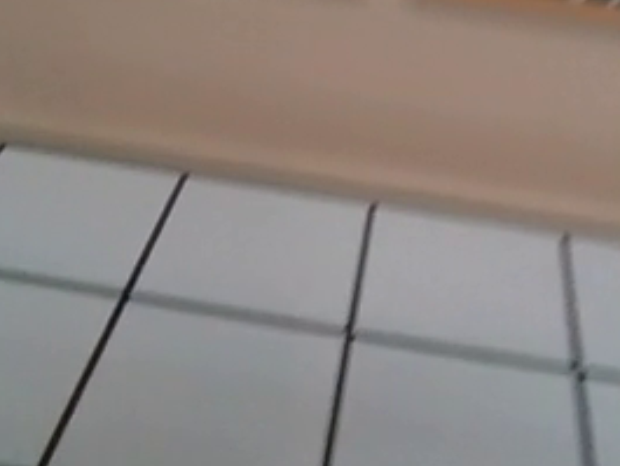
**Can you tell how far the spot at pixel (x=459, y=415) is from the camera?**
about 37.1 centimeters

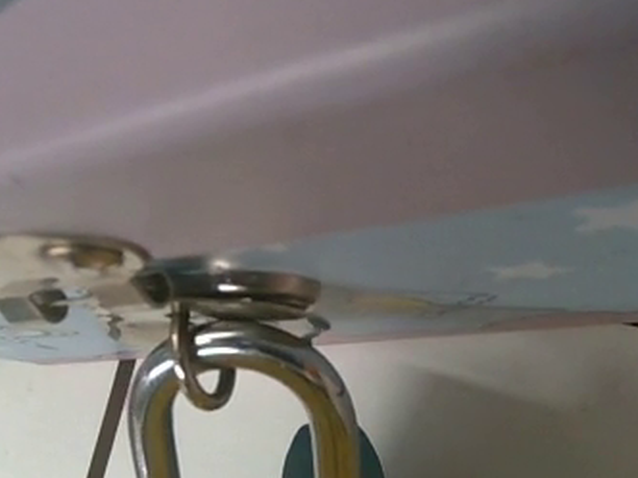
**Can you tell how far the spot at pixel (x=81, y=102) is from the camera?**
about 3.4 centimeters

